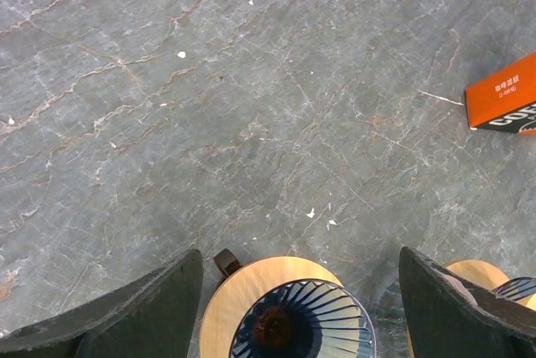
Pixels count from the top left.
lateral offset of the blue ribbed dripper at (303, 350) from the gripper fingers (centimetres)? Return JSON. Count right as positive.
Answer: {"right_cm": 0.2}
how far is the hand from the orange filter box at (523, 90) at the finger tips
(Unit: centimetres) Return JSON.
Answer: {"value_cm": 37.7}
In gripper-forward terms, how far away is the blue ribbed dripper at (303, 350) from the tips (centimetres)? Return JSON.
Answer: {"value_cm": 2.0}
